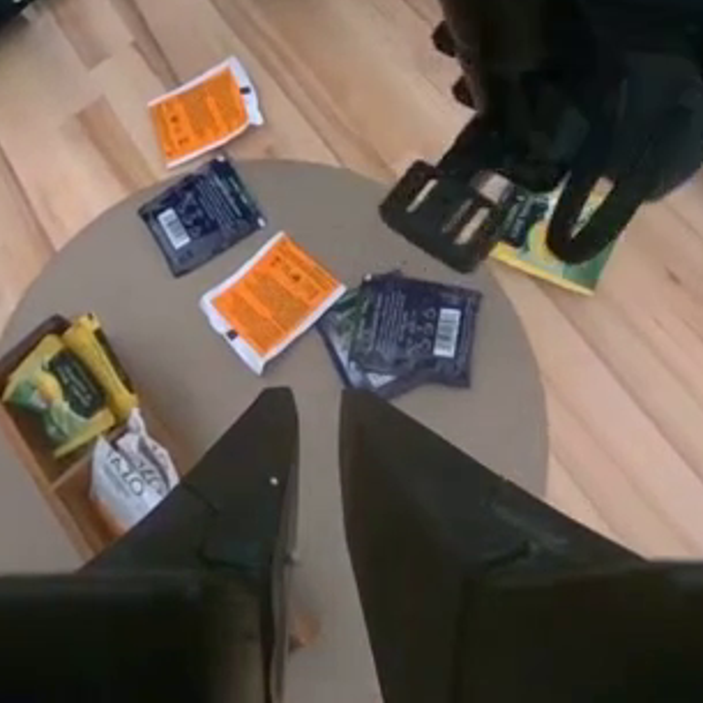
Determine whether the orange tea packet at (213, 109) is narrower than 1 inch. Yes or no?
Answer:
no
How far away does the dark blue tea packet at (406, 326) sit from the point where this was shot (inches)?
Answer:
18.4 inches
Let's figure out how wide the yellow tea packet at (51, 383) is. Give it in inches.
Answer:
2.5 inches
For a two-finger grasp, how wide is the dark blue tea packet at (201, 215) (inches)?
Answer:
2.9 inches
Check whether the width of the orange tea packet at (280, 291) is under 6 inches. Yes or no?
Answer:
yes
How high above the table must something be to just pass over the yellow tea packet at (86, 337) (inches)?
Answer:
3.2 inches
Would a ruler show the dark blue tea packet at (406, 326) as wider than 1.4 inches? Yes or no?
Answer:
yes
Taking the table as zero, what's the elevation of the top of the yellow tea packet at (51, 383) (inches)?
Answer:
2.8 inches
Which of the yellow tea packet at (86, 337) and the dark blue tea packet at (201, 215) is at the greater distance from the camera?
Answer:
the dark blue tea packet
